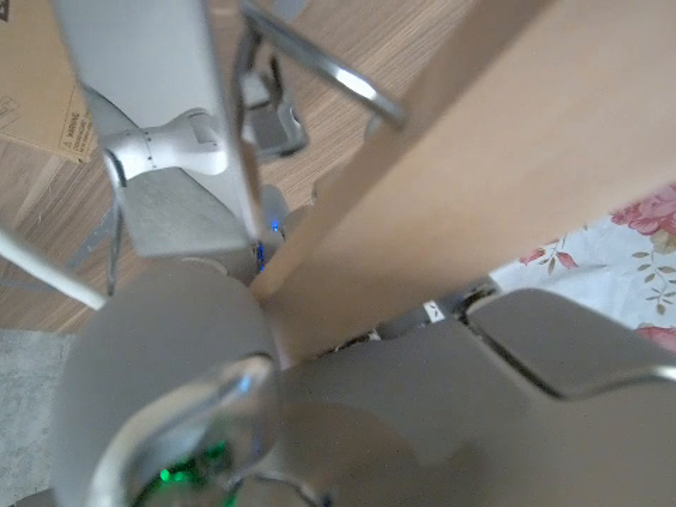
Operator: Please report the distance between the lens and the surface at (69,210). Answer in millimeters. Answer in JSON.
Robot: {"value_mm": 362}
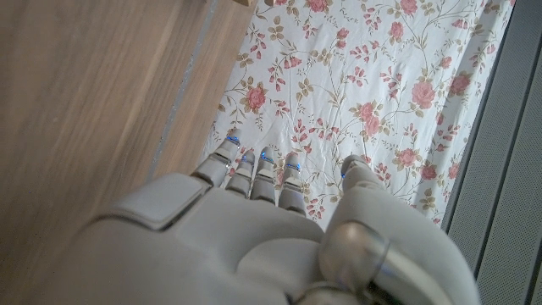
Operator: Please report the distance between the lens and the surface at (473,253). Answer in millimeters. Answer in JSON.
Robot: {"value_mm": 1041}
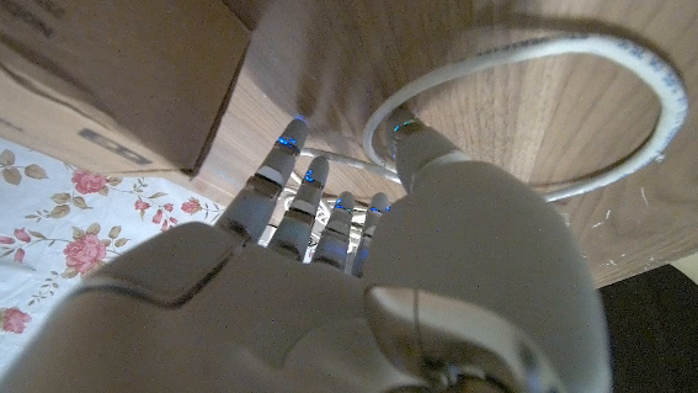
Operator: Please report the distance between the lens and the surface at (568,216). Answer in millimeters. Answer in JSON.
Robot: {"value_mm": 210}
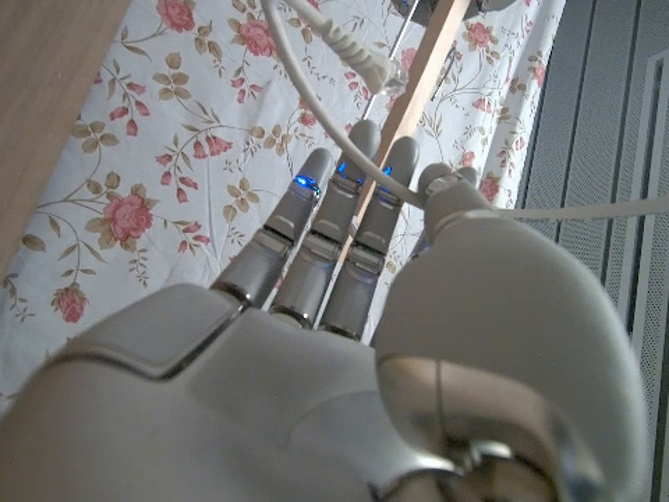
Operator: Please report the distance between the lens and the surface at (514,119). Answer in millimeters. Answer in JSON.
Robot: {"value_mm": 763}
